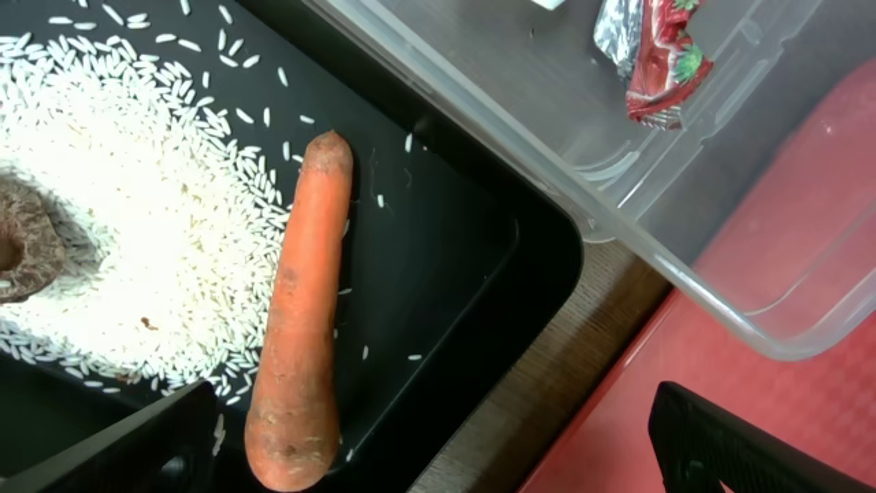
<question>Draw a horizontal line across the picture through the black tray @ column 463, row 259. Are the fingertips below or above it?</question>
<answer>Below.</answer>
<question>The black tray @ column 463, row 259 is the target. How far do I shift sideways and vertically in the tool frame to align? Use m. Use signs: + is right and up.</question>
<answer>(+0.011, -0.021)</answer>
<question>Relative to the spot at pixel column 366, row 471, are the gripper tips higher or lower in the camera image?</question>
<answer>Higher.</answer>
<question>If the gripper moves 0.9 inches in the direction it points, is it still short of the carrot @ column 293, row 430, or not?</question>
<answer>Yes.</answer>
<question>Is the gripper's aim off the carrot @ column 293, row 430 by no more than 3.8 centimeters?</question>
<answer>No.</answer>
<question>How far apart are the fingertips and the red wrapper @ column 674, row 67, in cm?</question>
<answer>14.9</answer>
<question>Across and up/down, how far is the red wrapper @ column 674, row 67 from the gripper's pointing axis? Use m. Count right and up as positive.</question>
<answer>(+0.087, +0.060)</answer>
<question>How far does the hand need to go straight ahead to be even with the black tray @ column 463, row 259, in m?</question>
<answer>0.107</answer>
